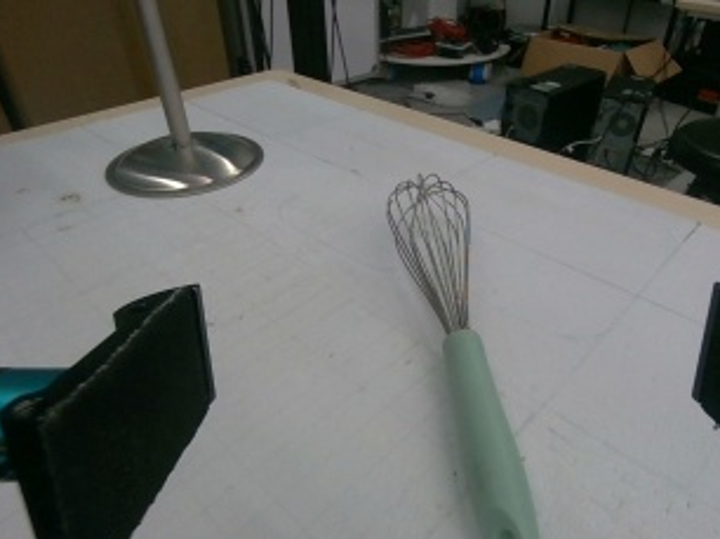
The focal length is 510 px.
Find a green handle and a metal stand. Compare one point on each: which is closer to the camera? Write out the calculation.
Green handle: pixel (495, 474), depth: about 21.0 cm
Metal stand: pixel (187, 163), depth: about 48.4 cm
Comparison: 21.0 < 48.4
Closer to the camera: green handle
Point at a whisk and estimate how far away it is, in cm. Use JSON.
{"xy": [427, 205], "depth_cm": 43.5}
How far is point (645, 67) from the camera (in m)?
2.36
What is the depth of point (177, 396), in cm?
7.8
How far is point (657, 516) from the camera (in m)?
0.22
